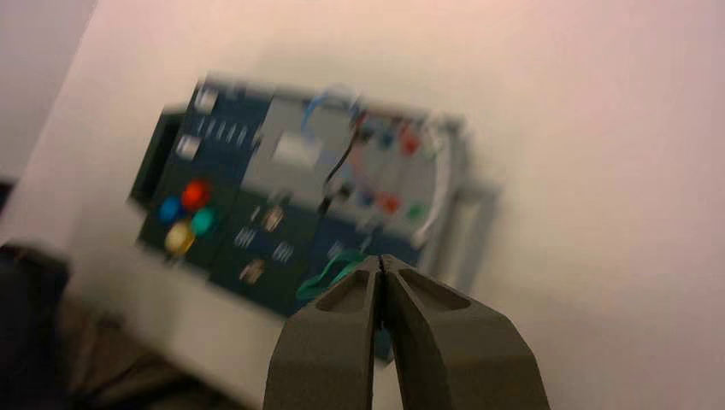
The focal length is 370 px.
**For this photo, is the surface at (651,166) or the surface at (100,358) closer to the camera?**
the surface at (651,166)

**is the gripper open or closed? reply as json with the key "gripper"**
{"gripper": "closed"}

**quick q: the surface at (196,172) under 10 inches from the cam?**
no

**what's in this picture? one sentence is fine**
a blurry view past a dark gripper of a panel with colorful buttons, sockets and cables lying on a pale surface.

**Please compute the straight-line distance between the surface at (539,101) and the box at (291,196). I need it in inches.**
about 11.0 inches

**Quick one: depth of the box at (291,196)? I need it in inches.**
about 14.0 inches

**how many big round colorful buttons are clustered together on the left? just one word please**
four

